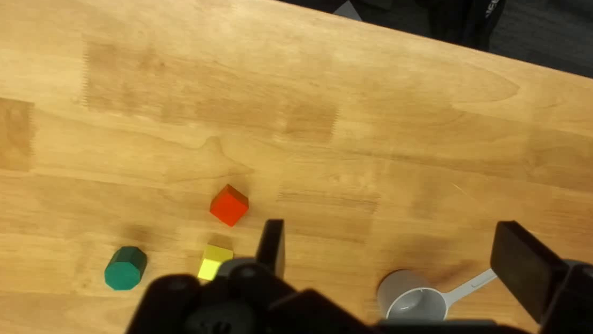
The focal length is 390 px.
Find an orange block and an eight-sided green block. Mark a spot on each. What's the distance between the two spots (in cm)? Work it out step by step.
Orange block: pixel (229, 208), depth ≈ 44.6 cm
Eight-sided green block: pixel (124, 270), depth ≈ 43.8 cm
Offset across the image ≈ 13.5 cm
Depth offset = 44.6 - 43.8 = 0.8 cm
Straight-line distance = sqrt(offset across the image^2 + depth offset^2) = sqrt(13.5^2 + 0.8^2) = 13.5 cm
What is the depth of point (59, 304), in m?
0.48
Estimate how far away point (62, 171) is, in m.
0.43
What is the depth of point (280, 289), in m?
0.10
